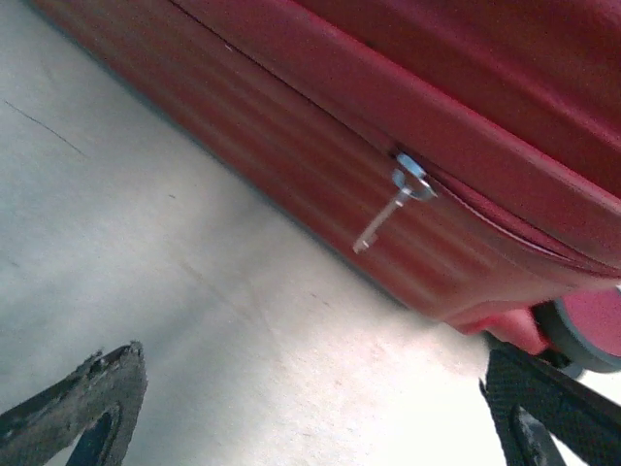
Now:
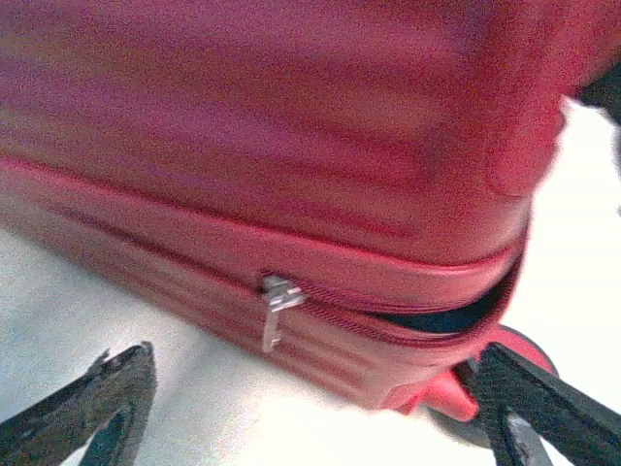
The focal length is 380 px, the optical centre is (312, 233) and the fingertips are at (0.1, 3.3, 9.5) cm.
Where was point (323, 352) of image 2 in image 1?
[425, 247]
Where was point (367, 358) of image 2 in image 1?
[485, 263]
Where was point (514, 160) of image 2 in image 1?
out of view
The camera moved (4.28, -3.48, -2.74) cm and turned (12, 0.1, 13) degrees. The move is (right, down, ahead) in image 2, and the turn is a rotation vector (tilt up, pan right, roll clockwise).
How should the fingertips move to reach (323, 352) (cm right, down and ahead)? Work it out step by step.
Same point in image 1: (425, 247)
Lens distortion: small
With the camera's turn undone = (425, 247) rotated by (-12, -0.1, -13) degrees = (436, 301)
Disparity in x = 436 - 323 = 113 px
Pixels from centre = 436 - 312 = 124 px
Depth = (focal length · move right - pixels from centre · move ahead) / disparity = (380 · 4.28 - 124 · (-2.74)) / 113 = (1626.4 - (-339.76)) / 113 = 1966.16 / 113 = 17.4 cm
Right of the camera = (x - centre x) · depth / focal length = (323 - 312) · 17.4 / 380 = 0.5 cm
Down from the camera = (y - centre y) · depth / focal length = (352 - 233) · 17.4 / 380 = 5.4 cm
From the fingertips = (right, down, depth) - fingertips = (0.5, 5.4, 17.4) - (0.1, 3.3, 9.5) = (0.4, 2.1, 7.9) cm
Between the fingers? no
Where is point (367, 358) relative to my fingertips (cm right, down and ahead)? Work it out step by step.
Same point in image 1: (485, 263)
Lens distortion: small
With the camera's turn undone = (485, 263) rotated by (-12, -0.1, -13) degrees = (501, 303)
Disparity in x = 501 - 367 = 134 px
Pixels from centre = 501 - 312 = 189 px
Depth = (focal length · move right - pixels from centre · move ahead) / disparity = (380 · 4.28 - 189 · (-2.74)) / 134 = (1626.4 - (-517.86)) / 134 = 2144.26 / 134 = 16.0 cm
Right of the camera = (x - centre x) · depth / focal length = (367 - 312) · 16.0 / 380 = 2.3 cm
Down from the camera = (y - centre y) · depth / focal length = (358 - 233) · 16.0 / 380 = 5.3 cm
From the fingertips = (right, down, depth) - fingertips = (2.3, 5.3, 16.0) - (0.1, 3.3, 9.5) = (2.2, 2.0, 6.5) cm
Between the fingers? no
